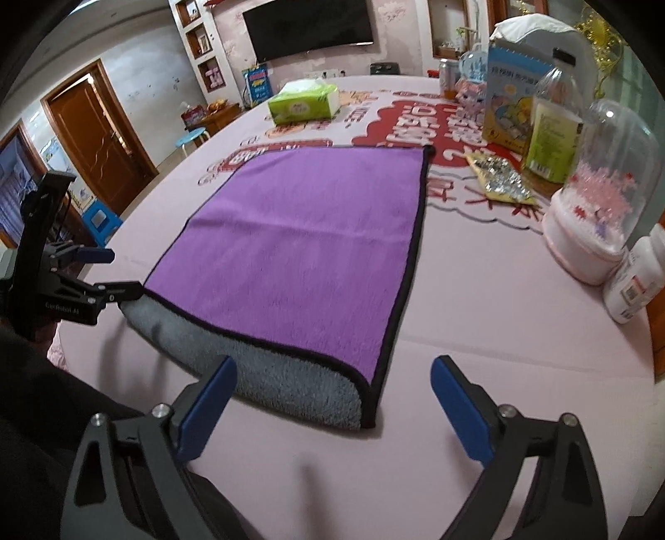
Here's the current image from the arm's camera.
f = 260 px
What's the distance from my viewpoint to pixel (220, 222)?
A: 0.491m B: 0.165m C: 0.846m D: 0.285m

D: 0.285m

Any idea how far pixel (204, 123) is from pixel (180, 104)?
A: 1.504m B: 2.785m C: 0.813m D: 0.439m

A: 1.504m

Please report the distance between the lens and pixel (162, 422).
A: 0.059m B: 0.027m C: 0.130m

A: 0.059m

